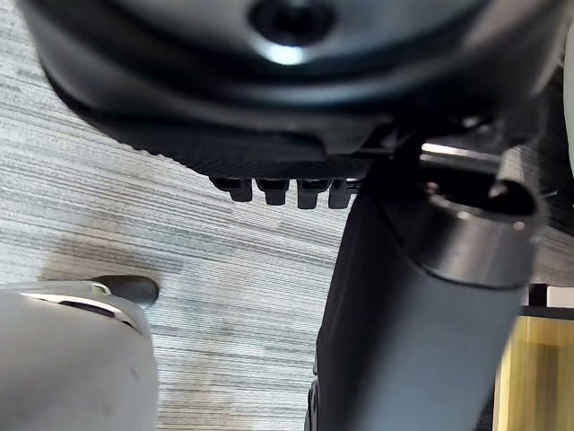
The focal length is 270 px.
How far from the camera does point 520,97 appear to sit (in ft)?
0.132

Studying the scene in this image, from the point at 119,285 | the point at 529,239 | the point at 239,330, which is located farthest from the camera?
the point at 239,330

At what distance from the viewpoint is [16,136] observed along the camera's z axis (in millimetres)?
431

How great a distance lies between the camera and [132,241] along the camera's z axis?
48.0cm

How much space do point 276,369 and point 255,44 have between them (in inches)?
24.18

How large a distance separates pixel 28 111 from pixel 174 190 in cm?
26.0

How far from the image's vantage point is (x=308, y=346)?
59.1 cm

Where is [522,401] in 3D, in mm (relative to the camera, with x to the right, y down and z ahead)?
(505, 389, 590)

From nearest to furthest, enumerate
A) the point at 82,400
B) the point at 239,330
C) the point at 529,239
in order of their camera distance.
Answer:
the point at 529,239, the point at 82,400, the point at 239,330

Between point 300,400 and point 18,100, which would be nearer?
point 18,100

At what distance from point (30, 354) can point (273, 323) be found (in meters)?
0.441

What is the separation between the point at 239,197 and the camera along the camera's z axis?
14.8 centimetres

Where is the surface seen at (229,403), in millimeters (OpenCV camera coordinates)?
(-136, 341, 522)

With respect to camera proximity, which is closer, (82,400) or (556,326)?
(82,400)

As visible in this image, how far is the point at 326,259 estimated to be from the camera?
622mm

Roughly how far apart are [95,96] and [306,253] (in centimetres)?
56.6

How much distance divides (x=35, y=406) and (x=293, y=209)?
1.652 ft

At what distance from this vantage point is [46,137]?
446 millimetres

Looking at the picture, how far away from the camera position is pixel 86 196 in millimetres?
461

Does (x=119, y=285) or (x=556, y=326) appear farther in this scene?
(x=556, y=326)

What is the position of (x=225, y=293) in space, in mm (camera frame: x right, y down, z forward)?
(-146, 128, 532)

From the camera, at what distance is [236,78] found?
0.136 ft

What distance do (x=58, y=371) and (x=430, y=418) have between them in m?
0.206
